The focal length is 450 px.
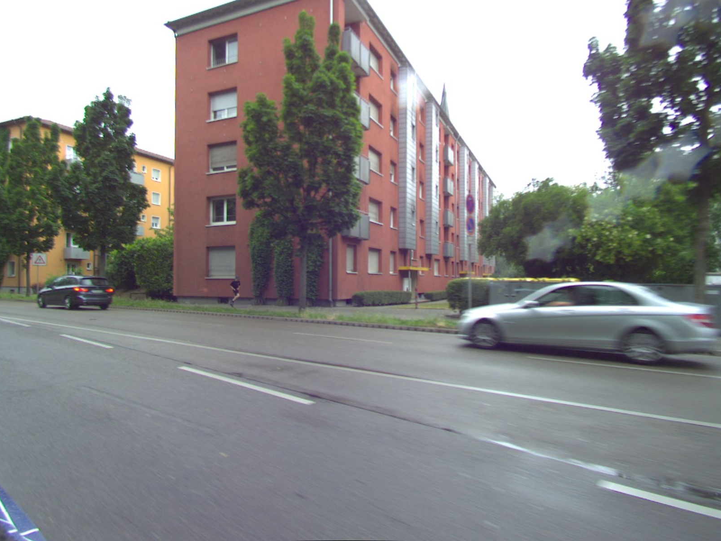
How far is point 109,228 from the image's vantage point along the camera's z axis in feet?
88.6

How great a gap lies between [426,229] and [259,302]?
16116 millimetres

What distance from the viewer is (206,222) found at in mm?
23976

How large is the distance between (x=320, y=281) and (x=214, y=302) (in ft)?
21.5

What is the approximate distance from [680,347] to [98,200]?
25.3 m

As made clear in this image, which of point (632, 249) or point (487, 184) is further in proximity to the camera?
point (487, 184)

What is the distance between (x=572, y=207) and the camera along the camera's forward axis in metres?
21.4

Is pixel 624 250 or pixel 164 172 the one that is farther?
pixel 164 172

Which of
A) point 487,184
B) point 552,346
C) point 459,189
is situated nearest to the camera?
point 552,346

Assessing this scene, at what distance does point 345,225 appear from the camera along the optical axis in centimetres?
1720

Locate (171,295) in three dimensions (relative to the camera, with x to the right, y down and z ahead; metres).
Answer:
(-10.70, 1.38, 25.21)

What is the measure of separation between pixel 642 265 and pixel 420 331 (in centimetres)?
1271

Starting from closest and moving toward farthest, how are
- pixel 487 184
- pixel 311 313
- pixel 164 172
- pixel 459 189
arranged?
pixel 311 313
pixel 459 189
pixel 164 172
pixel 487 184

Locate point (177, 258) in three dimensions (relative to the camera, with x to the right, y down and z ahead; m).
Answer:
(-10.16, -0.68, 24.70)

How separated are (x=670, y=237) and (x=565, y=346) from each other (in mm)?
14317

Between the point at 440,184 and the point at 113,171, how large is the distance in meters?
24.9

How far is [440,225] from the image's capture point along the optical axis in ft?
126

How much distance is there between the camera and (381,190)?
25.9 m

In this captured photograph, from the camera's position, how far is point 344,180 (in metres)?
15.6

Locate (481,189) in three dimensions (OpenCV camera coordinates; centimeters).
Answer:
(1570, -1034, 5904)

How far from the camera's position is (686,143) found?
33.3 feet

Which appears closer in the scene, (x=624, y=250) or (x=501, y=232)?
(x=624, y=250)

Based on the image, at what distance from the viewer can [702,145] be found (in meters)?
10.3
